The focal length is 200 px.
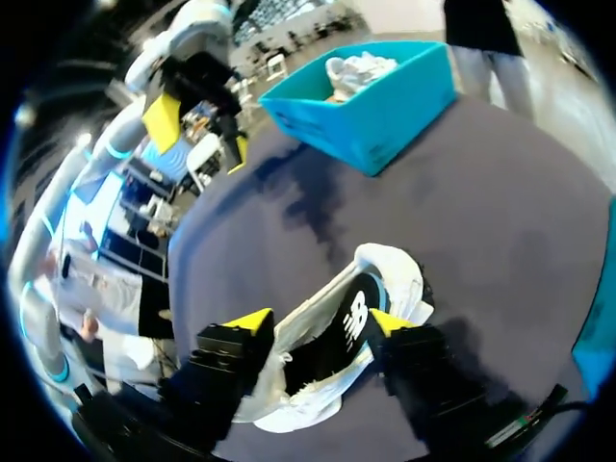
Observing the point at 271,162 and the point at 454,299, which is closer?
the point at 454,299

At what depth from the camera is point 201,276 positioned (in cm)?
44.9

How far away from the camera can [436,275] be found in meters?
0.21

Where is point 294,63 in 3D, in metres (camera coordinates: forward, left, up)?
(4.163, 0.785, 4.952)

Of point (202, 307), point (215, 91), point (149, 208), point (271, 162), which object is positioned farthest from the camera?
point (149, 208)

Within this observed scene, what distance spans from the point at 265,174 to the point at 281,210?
15.8cm

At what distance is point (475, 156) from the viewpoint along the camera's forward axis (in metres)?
0.23

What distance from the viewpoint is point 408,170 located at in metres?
0.28

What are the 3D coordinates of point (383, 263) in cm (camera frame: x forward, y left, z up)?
(15.0, -4.8, -2.0)

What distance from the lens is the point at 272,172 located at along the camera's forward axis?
47.1cm

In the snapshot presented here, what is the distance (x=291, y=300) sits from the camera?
0.29 m

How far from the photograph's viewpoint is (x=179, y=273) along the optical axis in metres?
0.54

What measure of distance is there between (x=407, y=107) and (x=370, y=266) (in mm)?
262

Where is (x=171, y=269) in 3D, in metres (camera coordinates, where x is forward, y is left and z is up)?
(0.593, 0.553, -0.120)

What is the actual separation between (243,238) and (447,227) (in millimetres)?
383

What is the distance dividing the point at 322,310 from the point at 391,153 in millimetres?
260

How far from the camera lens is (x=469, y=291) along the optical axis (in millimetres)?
179

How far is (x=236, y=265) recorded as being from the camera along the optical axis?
0.39 metres

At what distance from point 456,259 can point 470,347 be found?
0.11 m

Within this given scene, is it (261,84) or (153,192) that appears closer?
(153,192)

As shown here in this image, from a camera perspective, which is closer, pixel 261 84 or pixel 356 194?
pixel 356 194

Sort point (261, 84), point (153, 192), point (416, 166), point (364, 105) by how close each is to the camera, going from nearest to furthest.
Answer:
point (364, 105) → point (416, 166) → point (153, 192) → point (261, 84)

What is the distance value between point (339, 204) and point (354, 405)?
0.968ft
